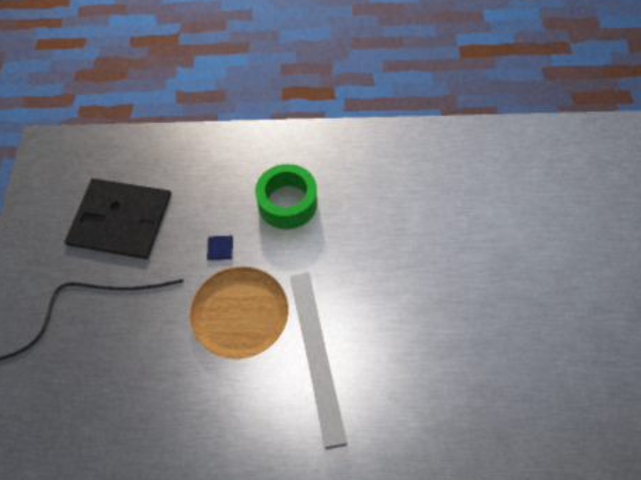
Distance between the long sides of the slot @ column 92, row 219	2.3 centimeters
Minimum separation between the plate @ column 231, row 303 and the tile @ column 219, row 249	2.6 centimeters
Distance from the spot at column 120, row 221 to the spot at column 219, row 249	19.9 centimeters
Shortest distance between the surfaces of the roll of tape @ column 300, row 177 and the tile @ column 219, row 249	6.5 centimeters
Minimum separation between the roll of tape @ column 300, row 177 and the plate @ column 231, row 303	9.5 centimeters
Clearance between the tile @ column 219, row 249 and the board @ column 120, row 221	9.7 centimeters
